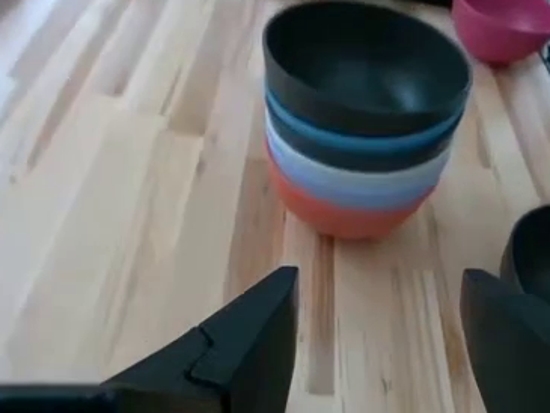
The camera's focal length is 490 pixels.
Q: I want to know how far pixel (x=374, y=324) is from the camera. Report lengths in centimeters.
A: 38.0
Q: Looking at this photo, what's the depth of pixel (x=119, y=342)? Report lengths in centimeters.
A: 35.9
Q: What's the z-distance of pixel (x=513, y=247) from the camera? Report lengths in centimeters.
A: 36.8
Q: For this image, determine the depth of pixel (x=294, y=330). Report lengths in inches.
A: 4.1
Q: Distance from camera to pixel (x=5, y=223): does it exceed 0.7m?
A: No.
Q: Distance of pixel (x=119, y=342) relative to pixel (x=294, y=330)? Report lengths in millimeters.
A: 288
